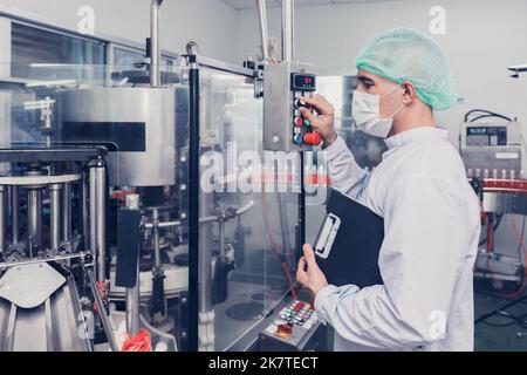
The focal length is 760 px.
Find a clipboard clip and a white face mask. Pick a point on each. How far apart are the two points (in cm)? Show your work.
Clipboard clip: at (327, 236), depth ≈ 236.6 cm
White face mask: at (371, 114), depth ≈ 233.4 cm
Difference across the image ≈ 39.8 cm
Depth difference = 236.6 − 233.4 = 3.2 cm
Total distance = √(difference across the image² + depth difference²) = √(39.8² + 3.2²) = 39.9 cm
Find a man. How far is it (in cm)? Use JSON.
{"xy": [404, 206], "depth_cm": 205.7}
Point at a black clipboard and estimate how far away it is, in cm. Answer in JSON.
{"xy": [349, 243], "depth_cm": 229.1}
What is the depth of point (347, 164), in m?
2.741
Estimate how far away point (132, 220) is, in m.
2.331
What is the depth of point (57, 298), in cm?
227.1
